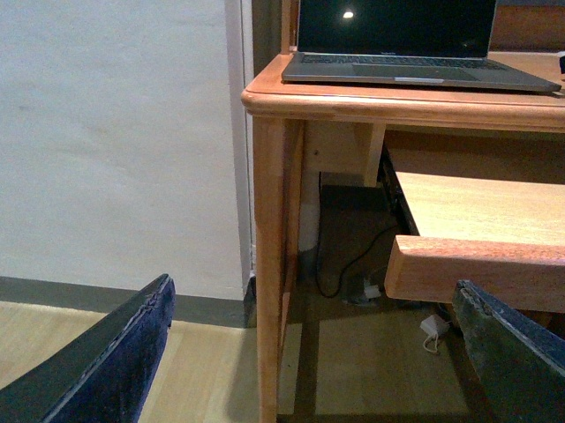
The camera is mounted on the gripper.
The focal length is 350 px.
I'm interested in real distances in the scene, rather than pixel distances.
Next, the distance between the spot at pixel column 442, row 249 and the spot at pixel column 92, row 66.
About 0.692 m, straight-line.
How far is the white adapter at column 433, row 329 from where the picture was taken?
That's 1.000 m.
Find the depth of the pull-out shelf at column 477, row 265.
Looks like 0.236 m.
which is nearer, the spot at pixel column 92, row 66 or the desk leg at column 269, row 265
the desk leg at column 269, row 265
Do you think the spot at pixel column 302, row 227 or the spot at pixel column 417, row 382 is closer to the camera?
The nearer one is the spot at pixel column 417, row 382.
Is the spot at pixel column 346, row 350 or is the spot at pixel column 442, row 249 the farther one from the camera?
That's the spot at pixel column 346, row 350.
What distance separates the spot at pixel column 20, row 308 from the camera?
The spot at pixel column 20, row 308 sits about 1.015 m away.
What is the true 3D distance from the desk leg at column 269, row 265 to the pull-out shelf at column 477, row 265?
roughly 0.307 m
